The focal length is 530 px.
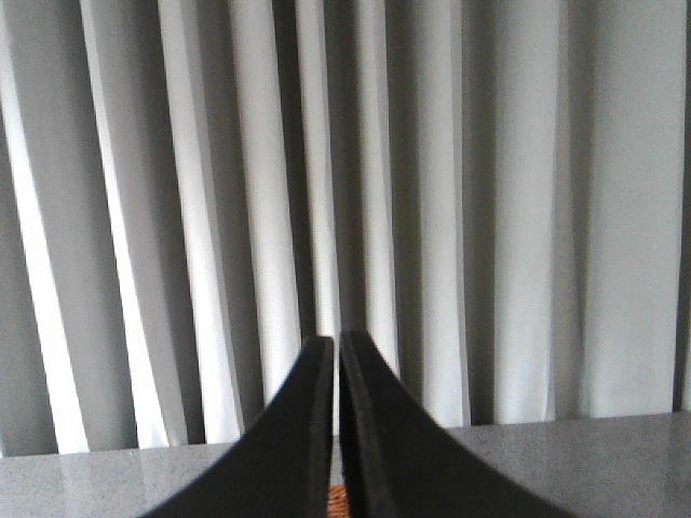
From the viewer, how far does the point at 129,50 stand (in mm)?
698

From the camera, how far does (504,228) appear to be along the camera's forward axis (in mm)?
727

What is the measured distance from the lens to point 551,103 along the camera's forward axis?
67.5 centimetres

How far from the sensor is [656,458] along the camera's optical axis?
674mm

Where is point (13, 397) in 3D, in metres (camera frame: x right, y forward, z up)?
(-0.483, 0.774, -0.236)

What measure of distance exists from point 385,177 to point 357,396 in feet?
2.045

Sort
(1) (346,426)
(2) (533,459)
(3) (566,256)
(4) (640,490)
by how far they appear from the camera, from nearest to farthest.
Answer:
1. (1) (346,426)
2. (4) (640,490)
3. (2) (533,459)
4. (3) (566,256)

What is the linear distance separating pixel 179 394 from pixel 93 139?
0.381 m

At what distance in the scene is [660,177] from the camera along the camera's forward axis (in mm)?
711

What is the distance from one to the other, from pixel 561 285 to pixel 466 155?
9.03 inches

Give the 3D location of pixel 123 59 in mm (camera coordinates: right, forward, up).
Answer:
(-288, 692, 227)

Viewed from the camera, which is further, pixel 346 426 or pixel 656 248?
pixel 656 248

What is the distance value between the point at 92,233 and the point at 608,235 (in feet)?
2.354

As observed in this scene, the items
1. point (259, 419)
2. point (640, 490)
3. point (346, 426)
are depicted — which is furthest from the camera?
point (640, 490)

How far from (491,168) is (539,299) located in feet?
0.626

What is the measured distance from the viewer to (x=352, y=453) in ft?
0.282

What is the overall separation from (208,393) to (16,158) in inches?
15.83

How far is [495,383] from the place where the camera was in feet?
2.562

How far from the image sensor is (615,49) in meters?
0.694

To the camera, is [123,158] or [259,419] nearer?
[259,419]

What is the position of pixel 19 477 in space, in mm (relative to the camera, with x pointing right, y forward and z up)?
(-438, 714, -325)

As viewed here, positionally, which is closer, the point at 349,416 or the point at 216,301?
the point at 349,416

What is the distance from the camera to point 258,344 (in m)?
0.792
